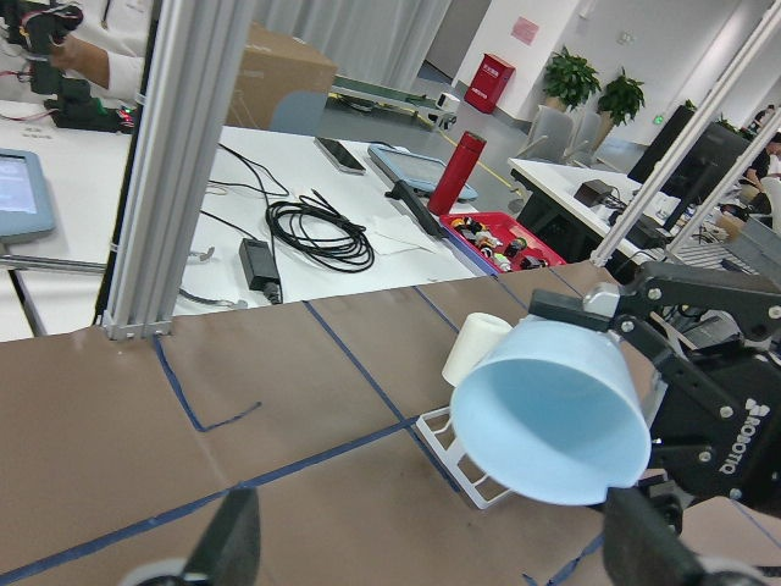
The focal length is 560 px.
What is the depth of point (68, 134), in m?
1.027
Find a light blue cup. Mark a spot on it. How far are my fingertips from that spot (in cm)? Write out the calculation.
Where the fingertips would meet: pixel (437, 497), depth ≈ 16.0 cm
Light blue cup: pixel (546, 414), depth ≈ 30.8 cm
Ahead = object depth − fingertip depth = 30.8 − 16.0 = 14.8 cm
Right of the fingertips ≈ 7.0 cm
Down from the fingertips ≈ 0.8 cm
Straight-line distance = √(ahead² + right² + down²) = √(14.8² + 7.0² + 0.8²) = 16.4 cm
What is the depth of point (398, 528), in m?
0.584
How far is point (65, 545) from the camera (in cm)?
43.8
